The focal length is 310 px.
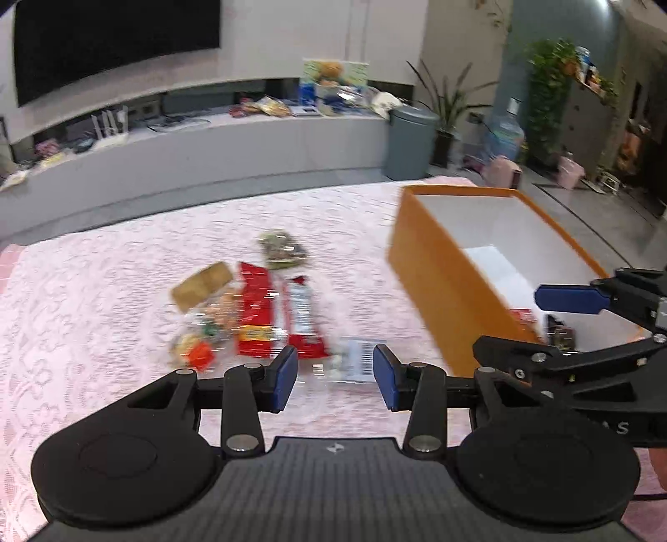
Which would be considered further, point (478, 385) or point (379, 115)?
point (379, 115)

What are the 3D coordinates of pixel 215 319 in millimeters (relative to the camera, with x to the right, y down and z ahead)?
(-118, 38, 292)

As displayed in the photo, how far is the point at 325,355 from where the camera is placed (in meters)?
0.289

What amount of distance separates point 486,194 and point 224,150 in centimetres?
129.4

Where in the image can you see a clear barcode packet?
(354, 363)

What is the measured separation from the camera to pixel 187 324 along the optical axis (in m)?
0.322

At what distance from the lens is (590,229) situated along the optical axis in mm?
1508

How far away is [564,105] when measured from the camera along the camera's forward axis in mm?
1628

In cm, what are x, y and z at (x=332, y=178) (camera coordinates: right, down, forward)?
(-1.3, -52.4, 154.2)

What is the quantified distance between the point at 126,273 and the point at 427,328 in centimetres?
40.7

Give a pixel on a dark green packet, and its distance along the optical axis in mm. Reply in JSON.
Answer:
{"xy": [284, 250], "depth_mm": 391}

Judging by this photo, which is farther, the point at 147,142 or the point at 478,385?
the point at 147,142

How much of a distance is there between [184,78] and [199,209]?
1268mm

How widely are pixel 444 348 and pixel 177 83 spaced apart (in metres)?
1.684

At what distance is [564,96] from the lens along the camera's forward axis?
1583 millimetres

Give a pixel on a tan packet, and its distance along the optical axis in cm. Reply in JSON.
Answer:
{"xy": [202, 286], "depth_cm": 30.9}

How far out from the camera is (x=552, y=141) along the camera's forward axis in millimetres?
1853

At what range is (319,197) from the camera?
551 millimetres

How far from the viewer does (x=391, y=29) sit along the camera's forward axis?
132.4 centimetres
